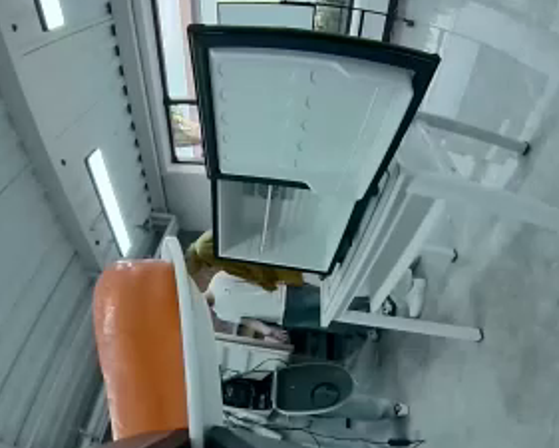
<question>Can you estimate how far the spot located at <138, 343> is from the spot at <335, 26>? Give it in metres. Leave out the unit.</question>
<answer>3.82</answer>
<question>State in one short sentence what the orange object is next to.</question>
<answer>The orange object is next to a thin white curved edge.</answer>
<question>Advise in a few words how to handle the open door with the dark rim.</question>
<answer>Hold its edge and swing gently.</answer>
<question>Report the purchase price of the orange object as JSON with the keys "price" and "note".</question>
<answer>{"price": null, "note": "The price can't be told from the photo."}</answer>
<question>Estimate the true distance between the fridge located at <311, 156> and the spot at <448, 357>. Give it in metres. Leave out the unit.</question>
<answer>1.43</answer>
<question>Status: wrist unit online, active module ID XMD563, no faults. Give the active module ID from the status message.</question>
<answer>XMD563</answer>
